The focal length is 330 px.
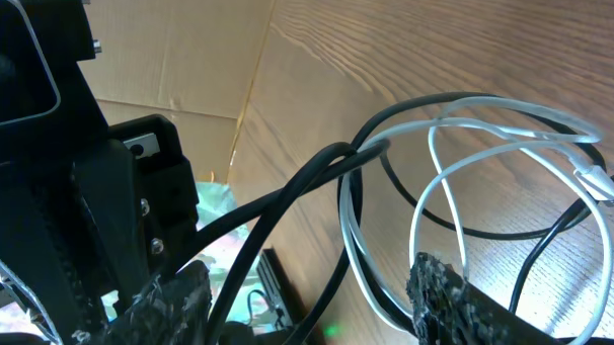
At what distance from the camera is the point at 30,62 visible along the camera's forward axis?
0.323 feet

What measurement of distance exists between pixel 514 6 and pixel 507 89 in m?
0.076

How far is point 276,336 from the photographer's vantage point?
0.537 meters

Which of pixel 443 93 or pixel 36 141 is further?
pixel 443 93

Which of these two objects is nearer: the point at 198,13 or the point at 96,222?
the point at 96,222

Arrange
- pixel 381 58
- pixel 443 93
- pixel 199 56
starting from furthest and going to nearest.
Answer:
1. pixel 199 56
2. pixel 381 58
3. pixel 443 93

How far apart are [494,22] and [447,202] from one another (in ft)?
0.597

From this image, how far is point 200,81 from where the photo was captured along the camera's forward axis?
2.657 ft

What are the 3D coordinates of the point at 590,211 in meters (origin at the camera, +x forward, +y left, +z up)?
(0.246, -0.209, -0.029)

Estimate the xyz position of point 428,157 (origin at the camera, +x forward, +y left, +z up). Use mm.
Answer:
(374, -136, 17)

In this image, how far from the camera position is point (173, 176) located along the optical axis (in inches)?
6.20

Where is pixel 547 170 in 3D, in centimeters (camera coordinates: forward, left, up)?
(27.1, -19.7, 0.2)

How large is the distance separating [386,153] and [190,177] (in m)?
0.311

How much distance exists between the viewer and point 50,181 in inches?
4.37

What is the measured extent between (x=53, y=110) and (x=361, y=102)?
0.411 metres

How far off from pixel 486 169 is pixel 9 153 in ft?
1.123

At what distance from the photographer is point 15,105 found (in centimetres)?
10.5

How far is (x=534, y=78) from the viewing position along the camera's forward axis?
0.930 ft

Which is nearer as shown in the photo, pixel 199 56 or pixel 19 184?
pixel 19 184

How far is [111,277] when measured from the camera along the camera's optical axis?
98mm

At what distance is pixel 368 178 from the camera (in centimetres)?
45.7

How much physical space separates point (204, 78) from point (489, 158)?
2.273 feet

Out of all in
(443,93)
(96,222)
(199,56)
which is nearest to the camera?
(96,222)
